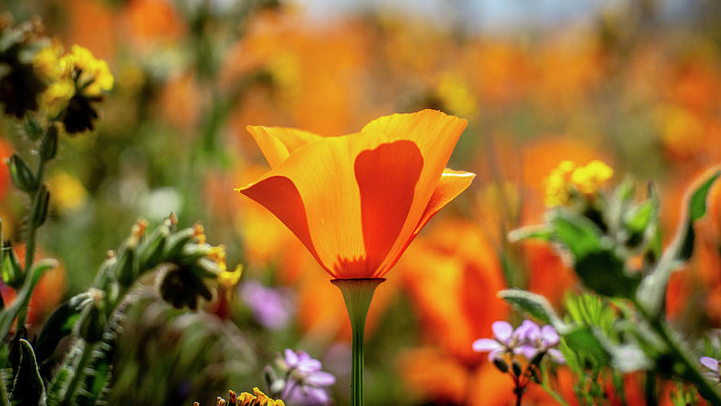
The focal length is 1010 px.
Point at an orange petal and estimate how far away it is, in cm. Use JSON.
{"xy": [434, 160], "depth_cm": 21.4}
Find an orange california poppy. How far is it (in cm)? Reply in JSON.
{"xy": [360, 188], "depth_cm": 21.5}
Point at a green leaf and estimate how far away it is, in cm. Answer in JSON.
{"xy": [678, 246], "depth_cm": 20.9}
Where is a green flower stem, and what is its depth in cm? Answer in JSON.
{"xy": [30, 237], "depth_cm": 22.1}
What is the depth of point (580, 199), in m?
0.265
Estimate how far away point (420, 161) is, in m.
0.213
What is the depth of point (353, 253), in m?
0.222
